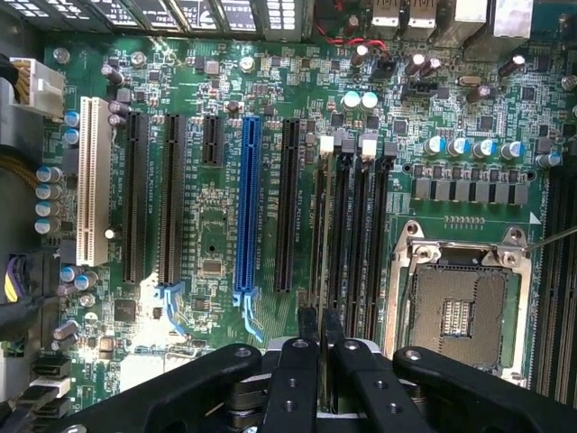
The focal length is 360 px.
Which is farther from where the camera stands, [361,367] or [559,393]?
[559,393]

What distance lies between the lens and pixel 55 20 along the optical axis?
6.86 inches

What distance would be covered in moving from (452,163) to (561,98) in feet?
0.219

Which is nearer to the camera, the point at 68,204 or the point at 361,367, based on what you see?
the point at 361,367

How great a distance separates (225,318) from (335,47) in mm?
156

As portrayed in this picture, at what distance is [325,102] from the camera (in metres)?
0.187

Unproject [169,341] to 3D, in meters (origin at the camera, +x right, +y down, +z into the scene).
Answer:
(-0.065, 0.066, 0.195)

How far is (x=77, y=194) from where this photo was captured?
0.622 feet

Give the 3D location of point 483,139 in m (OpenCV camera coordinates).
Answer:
(0.104, -0.043, 0.186)

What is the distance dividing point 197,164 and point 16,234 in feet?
0.328

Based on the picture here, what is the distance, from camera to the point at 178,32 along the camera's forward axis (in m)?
0.182

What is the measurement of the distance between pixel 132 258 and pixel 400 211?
0.468 ft

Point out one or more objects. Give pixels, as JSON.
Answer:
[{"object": "ram", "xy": [325, 236]}]

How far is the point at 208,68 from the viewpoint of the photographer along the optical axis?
7.31 inches

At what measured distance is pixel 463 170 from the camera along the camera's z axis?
18.7 cm

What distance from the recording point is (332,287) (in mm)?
189

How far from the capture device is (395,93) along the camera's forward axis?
0.186 m
